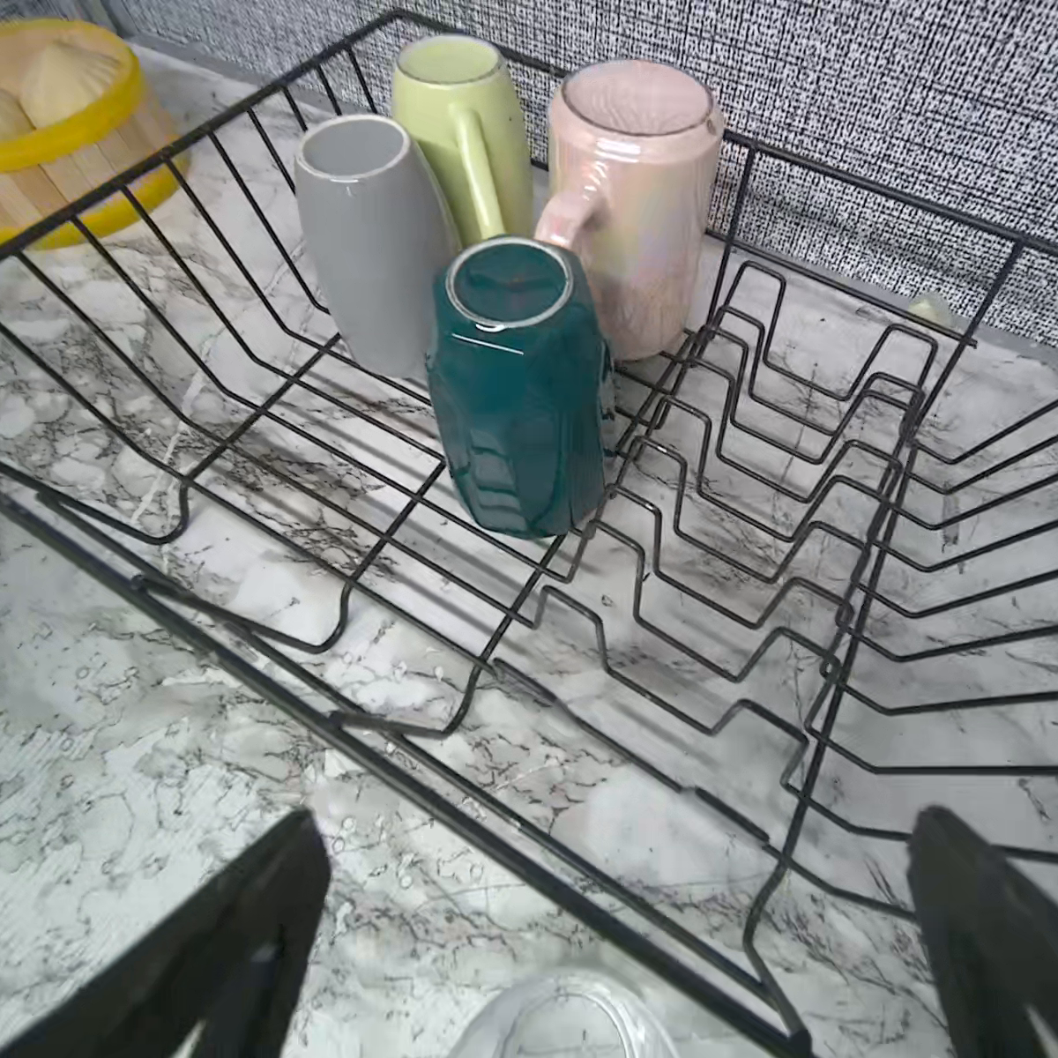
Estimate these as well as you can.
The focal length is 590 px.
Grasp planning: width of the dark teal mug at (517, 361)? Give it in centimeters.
About 6.7 cm.
